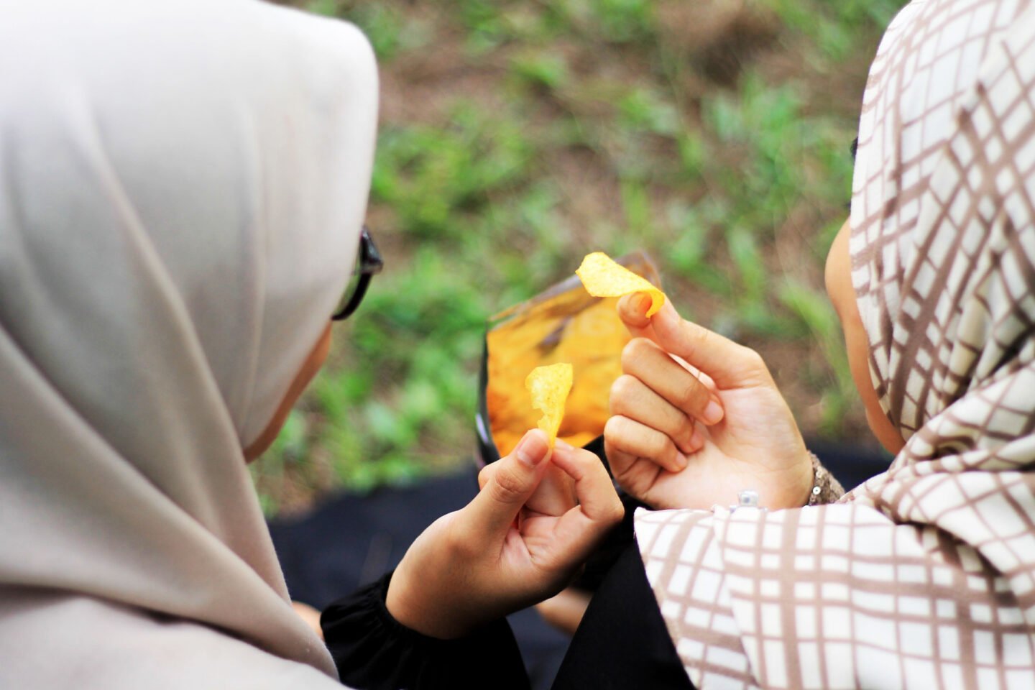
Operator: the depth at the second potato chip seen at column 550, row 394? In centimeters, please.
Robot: 64.2
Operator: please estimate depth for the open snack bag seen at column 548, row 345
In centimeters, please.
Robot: 72.2
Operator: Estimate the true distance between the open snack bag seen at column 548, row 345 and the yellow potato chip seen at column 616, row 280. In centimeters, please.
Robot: 9.5
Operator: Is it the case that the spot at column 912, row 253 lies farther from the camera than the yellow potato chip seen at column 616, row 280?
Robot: Nope
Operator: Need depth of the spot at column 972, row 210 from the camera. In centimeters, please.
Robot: 51.6
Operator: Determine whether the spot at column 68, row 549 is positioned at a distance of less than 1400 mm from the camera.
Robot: Yep
